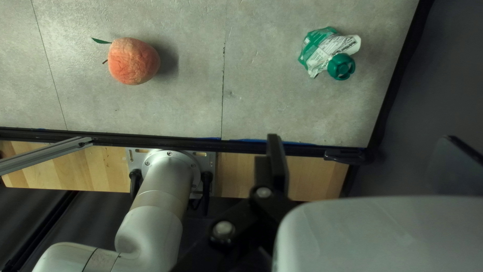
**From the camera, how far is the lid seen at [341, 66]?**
It's about 32.2 centimeters away.

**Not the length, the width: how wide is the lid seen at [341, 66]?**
About 3.2 centimeters, judging by the image.

